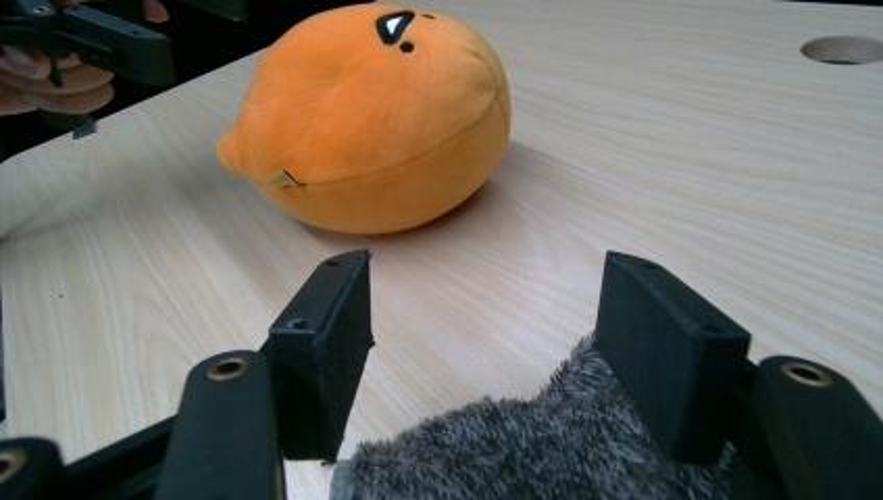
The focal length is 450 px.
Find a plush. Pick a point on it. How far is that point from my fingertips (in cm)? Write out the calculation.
Where the fingertips would meet: at (476, 276), depth ≈ 11.2 cm
Plush: at (377, 126), depth ≈ 19.4 cm
Ahead = object depth - fingertip depth = 19.4 - 11.2 = 8.2 cm
Right of the fingertips ≈ -3.6 cm
Down from the fingertips ≈ -6.0 cm
Total distance = sqrt(ahead^2 + right^2 + down^2) = sqrt(8.2^2 + (-3.6)^2 + (-6.0)^2) = 10.8 cm
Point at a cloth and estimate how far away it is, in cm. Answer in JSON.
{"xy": [521, 446], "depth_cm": 13.1}
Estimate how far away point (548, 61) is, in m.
0.388
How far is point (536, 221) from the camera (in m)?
0.241
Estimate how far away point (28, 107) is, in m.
0.268
